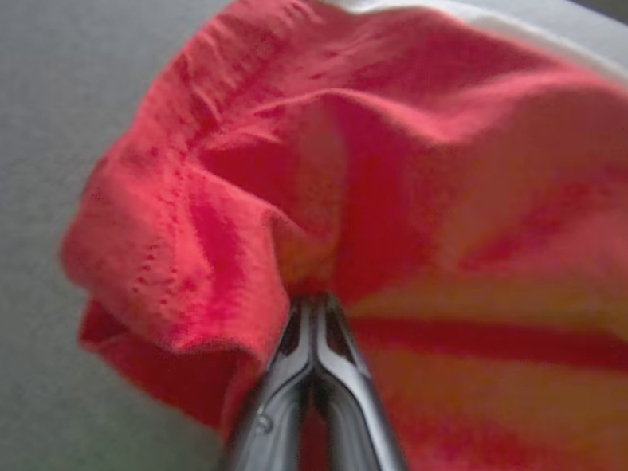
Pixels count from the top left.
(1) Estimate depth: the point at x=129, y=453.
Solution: The depth is 12.0 cm.
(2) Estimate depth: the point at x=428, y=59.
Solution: The depth is 14.8 cm.
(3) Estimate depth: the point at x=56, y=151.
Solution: The depth is 18.0 cm.
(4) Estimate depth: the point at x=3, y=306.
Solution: The depth is 14.5 cm.
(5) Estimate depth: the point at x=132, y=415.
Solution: The depth is 12.5 cm.
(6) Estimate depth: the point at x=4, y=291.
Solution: The depth is 14.8 cm.
